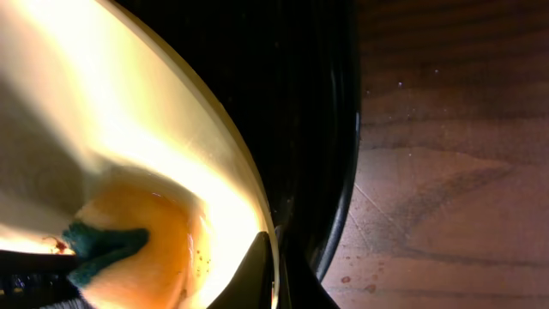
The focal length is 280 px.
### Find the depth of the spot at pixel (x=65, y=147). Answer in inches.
4.5 in

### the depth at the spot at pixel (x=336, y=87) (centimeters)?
9.1 cm

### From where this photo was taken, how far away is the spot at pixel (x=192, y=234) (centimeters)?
12.0 cm

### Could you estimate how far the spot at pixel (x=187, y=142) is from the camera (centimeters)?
10.2 cm

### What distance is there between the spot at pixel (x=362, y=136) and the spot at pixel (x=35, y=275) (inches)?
5.1 in

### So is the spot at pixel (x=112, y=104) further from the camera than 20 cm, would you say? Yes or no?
No

